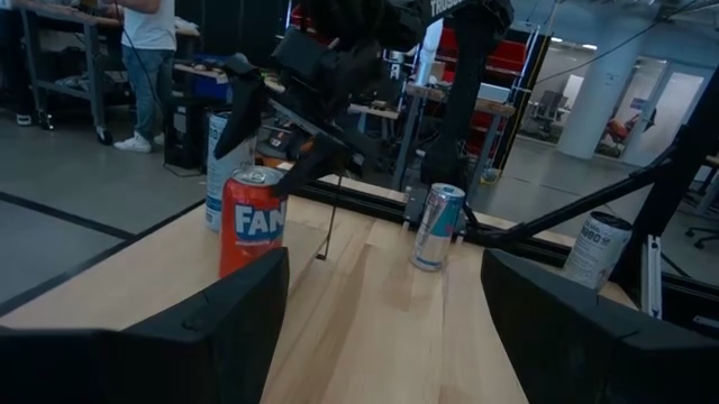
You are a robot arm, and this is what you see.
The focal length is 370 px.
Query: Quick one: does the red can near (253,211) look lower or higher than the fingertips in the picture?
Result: higher
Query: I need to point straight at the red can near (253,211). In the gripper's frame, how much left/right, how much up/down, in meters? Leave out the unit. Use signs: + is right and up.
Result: [-0.116, -0.070]
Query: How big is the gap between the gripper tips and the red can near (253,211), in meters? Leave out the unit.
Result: 0.268
